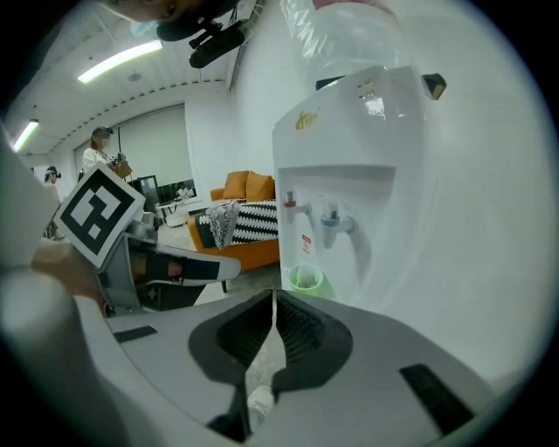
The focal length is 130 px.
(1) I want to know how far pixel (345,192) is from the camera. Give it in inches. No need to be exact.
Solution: 7in
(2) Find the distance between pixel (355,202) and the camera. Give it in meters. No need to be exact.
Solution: 0.17m
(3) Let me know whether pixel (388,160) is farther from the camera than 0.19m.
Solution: No
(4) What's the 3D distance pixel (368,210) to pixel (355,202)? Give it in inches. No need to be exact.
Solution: 1in
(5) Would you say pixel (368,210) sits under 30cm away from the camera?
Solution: Yes
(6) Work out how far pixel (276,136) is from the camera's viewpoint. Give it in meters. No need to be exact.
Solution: 0.26m
